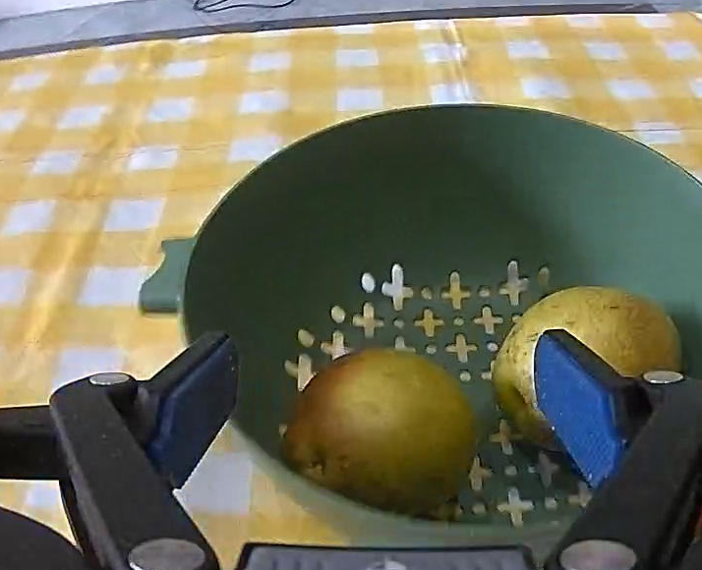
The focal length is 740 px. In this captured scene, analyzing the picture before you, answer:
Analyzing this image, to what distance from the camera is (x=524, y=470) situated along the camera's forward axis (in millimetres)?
264

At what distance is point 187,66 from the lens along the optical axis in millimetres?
533

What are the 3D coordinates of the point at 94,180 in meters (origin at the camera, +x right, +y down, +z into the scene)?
(-0.159, -0.061, 0.433)

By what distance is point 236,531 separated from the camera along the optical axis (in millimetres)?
267

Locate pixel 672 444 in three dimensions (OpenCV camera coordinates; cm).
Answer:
(3.8, 2.0, 8.2)

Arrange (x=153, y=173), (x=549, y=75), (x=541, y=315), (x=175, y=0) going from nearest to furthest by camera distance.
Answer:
(x=541, y=315) < (x=153, y=173) < (x=549, y=75) < (x=175, y=0)

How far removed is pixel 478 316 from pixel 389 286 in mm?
42

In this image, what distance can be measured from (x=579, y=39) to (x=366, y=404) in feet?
1.38

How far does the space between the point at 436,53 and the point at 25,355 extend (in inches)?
14.18

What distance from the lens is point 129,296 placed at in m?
0.36

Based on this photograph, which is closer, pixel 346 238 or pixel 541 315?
pixel 541 315

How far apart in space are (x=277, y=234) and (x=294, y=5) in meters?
1.43

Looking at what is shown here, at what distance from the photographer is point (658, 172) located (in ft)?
0.92

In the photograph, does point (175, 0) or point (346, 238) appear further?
point (175, 0)

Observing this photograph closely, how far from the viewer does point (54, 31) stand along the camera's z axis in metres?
1.56

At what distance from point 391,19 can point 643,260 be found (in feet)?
4.41

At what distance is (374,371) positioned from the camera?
238 mm

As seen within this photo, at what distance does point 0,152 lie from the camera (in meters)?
0.46

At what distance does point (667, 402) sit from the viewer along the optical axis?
0.09 metres

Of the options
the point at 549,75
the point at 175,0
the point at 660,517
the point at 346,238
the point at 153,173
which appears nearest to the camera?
the point at 660,517

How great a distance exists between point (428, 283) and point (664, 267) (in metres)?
0.10

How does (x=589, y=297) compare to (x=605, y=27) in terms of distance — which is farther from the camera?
(x=605, y=27)

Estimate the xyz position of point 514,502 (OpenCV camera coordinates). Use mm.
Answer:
(57, 79, 251)
